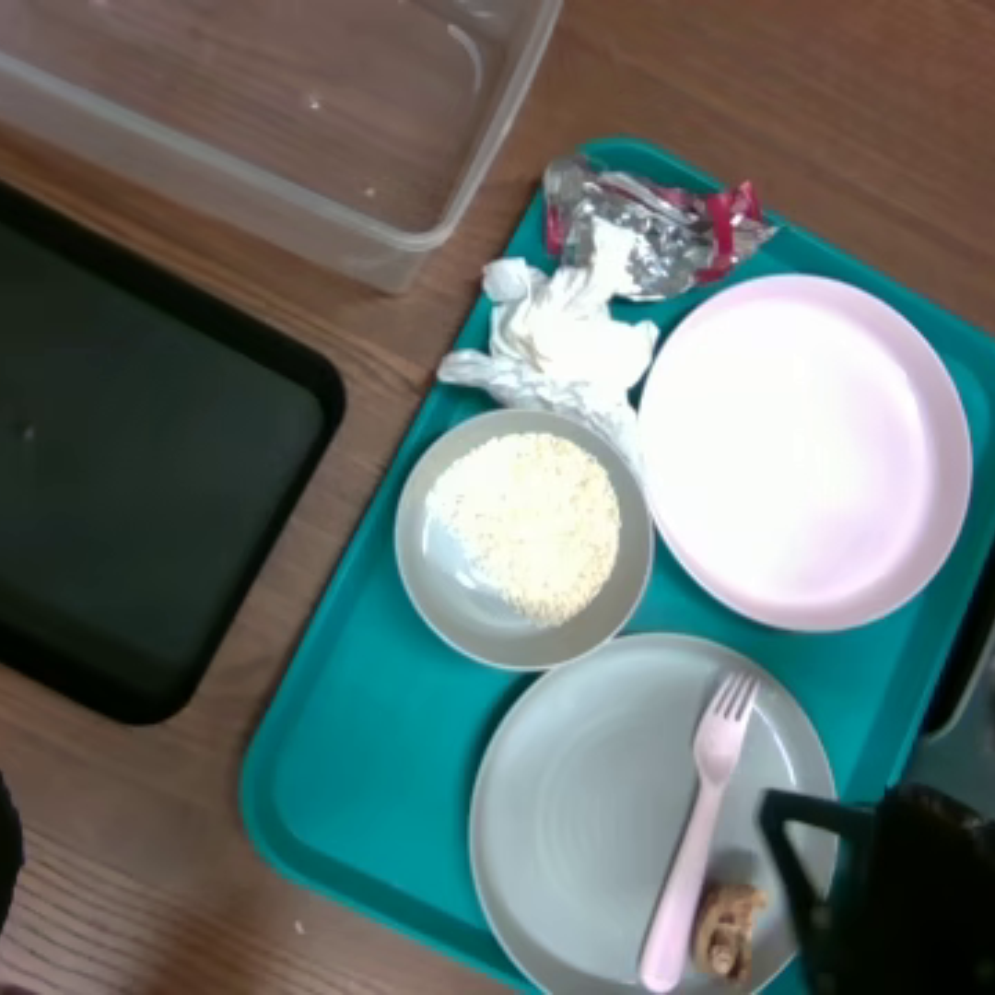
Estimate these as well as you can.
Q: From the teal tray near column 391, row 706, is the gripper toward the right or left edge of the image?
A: right
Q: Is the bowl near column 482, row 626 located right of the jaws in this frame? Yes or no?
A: yes
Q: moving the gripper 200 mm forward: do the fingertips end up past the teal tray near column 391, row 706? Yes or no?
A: no
